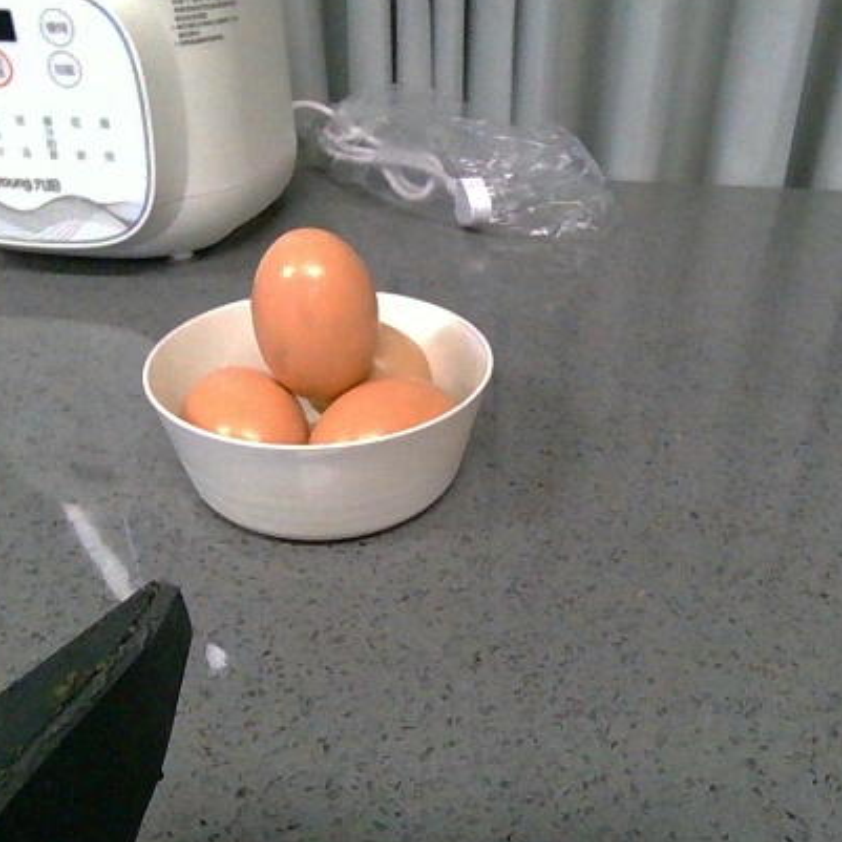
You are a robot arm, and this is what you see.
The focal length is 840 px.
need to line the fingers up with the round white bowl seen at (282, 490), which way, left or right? Left
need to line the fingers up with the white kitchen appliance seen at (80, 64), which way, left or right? Left
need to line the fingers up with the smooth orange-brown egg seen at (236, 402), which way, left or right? Left
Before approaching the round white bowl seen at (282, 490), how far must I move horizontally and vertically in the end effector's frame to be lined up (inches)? 2.3 in left; 3.0 in down
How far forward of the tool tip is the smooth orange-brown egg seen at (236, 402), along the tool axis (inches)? 6.4 in
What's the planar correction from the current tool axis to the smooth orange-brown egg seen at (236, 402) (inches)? 3.0 in left; 2.4 in down
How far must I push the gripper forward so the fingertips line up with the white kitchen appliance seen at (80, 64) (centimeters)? 36.2 cm
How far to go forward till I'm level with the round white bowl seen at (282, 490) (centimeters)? 13.4 cm
